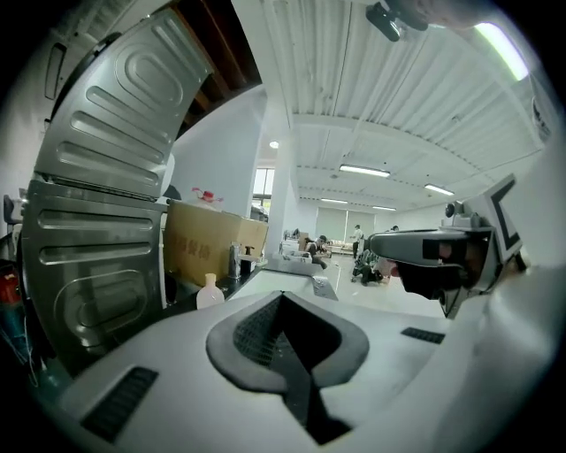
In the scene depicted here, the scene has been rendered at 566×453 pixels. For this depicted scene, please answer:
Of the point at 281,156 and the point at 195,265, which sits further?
the point at 281,156

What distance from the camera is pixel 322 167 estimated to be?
3.472m

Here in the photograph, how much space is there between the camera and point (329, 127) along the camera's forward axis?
172.9cm

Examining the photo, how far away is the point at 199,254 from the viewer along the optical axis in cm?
66.4

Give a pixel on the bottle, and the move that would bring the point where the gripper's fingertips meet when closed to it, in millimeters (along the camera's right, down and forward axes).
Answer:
(210, 292), offset (-207, 128, 212)

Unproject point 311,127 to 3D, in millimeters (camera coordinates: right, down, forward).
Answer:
(517, -1727, 1988)

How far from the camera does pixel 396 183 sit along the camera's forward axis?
3276mm

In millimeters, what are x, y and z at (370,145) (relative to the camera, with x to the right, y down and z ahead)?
(1710, -1583, 2085)

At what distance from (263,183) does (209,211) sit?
454.6 cm

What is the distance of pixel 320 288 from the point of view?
578 millimetres

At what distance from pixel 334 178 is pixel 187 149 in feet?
10.516

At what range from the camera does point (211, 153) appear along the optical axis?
128.6 centimetres

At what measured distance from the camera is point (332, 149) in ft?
8.324

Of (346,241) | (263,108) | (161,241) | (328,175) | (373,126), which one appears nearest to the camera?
(161,241)

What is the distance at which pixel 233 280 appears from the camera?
555mm

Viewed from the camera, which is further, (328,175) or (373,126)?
(328,175)

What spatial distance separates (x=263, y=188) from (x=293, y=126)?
320.7 cm

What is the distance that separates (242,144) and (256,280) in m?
1.317
